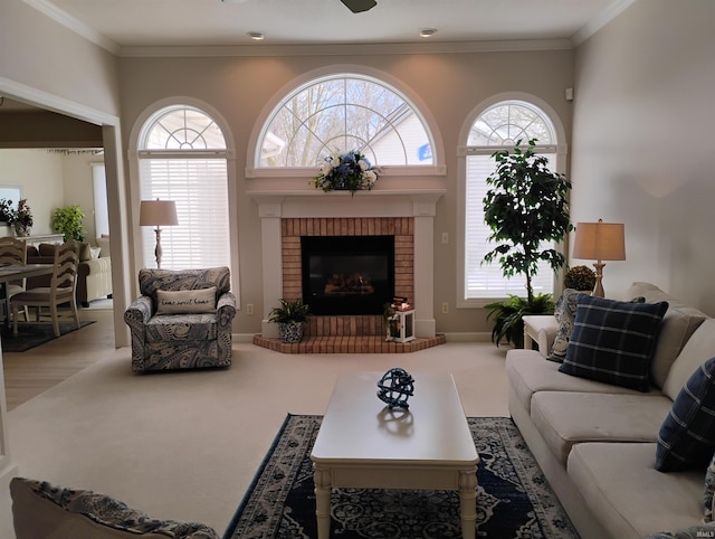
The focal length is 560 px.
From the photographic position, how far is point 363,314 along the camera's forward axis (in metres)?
5.93

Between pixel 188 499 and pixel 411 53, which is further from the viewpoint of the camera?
pixel 411 53

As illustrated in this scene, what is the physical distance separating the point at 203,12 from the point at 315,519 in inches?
158

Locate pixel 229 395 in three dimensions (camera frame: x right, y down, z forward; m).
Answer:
(-0.99, 0.97, 4.33)

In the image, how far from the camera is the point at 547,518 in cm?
257

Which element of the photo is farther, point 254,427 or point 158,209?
point 158,209

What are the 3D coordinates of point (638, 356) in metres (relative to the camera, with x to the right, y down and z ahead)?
(1.45, 0.45, 2.89)

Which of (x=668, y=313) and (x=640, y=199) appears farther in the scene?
(x=640, y=199)

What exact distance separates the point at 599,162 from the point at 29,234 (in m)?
9.82

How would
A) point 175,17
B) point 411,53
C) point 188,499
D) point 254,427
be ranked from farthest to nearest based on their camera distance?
point 411,53
point 175,17
point 254,427
point 188,499

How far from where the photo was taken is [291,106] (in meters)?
5.85

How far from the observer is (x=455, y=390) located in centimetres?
314

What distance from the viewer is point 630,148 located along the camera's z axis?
4.26 metres

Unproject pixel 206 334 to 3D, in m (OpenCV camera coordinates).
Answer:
(-1.32, 0.57, 4.86)

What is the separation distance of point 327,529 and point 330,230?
3.85m

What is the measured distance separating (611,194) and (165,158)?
4.33 meters

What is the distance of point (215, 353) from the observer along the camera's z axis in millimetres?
4902

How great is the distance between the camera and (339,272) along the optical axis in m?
5.99

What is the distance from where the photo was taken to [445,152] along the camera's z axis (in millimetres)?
5719

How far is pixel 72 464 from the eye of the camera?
3178mm

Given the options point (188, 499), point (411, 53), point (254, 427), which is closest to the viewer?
point (188, 499)

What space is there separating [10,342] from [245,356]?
2793mm

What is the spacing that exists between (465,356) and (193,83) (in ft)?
12.7
